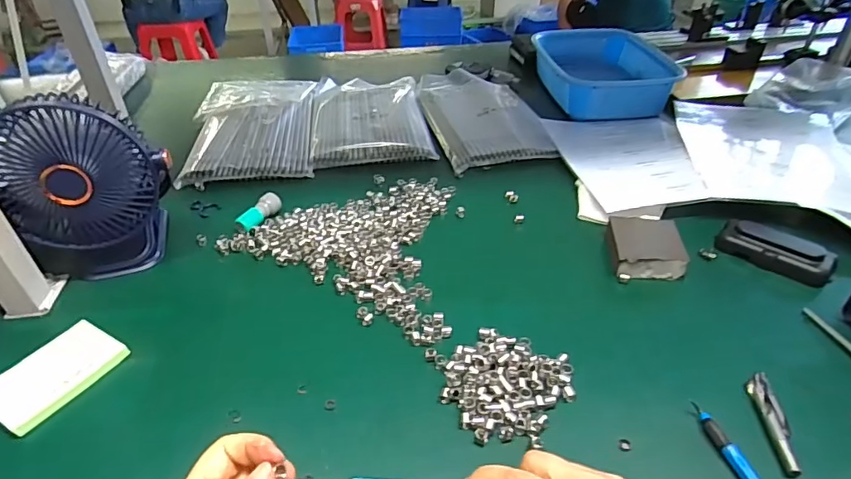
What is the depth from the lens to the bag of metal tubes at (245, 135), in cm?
80.2
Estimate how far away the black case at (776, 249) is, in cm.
53.6
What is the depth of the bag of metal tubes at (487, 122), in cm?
83.4
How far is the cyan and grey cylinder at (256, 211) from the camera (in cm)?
60.1
